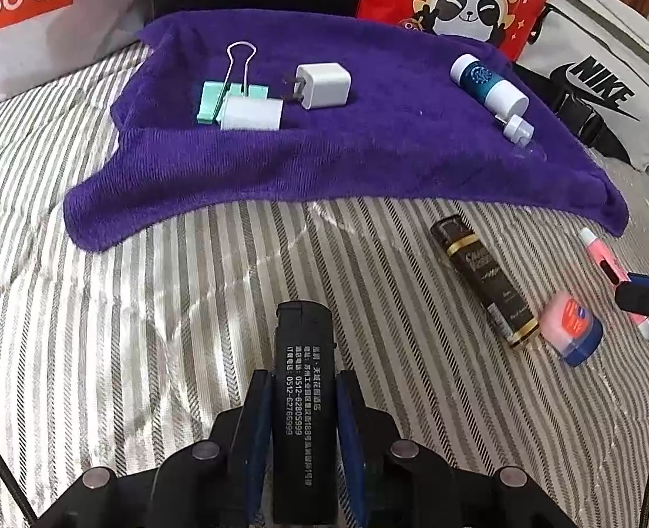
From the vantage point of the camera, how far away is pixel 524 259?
19.9 centimetres

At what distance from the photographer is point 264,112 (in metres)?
0.178

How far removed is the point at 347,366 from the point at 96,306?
0.368ft

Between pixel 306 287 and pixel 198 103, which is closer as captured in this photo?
pixel 306 287

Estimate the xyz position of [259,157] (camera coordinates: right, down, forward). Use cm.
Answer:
(-2.9, -4.8, 15.6)

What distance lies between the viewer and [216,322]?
14.2cm

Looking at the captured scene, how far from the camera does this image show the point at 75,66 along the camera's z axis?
234mm

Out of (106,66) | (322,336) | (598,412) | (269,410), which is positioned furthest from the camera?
(106,66)

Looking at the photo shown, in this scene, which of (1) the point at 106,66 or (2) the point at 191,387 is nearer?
(2) the point at 191,387

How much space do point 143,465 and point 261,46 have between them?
1.030 feet

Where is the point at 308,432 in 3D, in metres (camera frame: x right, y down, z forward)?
(-0.005, 0.053, 0.106)

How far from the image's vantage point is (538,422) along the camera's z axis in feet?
0.460

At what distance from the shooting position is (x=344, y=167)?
0.567ft

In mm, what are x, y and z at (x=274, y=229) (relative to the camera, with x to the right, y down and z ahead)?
(-24, -17, 173)

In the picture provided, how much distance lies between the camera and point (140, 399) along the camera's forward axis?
0.118m

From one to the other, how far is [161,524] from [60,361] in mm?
105

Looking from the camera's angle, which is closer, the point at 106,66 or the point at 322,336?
the point at 322,336

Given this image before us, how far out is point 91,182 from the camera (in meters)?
0.134

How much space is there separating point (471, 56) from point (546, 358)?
0.285 meters

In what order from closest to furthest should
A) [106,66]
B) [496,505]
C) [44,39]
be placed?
[496,505] < [44,39] < [106,66]

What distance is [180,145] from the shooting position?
5.64 inches

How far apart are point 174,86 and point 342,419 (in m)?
0.212

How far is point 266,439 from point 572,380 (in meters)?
0.168
